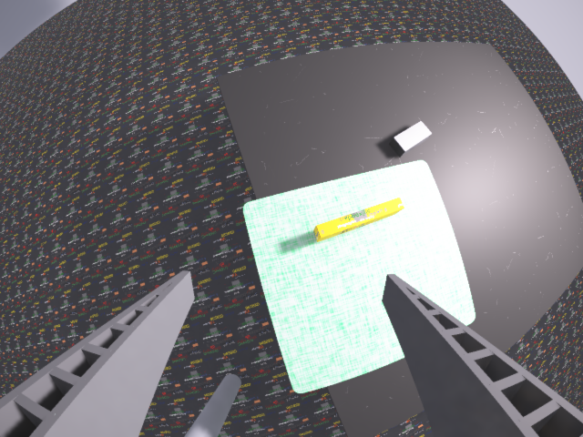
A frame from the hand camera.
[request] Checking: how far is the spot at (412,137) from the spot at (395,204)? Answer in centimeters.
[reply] 16.7
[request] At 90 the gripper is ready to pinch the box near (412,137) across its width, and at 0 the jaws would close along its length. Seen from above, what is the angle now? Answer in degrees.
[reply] 35
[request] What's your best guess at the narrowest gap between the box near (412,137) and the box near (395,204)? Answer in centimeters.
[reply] 10.8
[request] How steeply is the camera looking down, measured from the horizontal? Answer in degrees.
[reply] 76
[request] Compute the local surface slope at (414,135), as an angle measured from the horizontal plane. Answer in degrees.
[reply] 0
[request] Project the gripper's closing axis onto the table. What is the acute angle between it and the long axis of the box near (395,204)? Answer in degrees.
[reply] 19
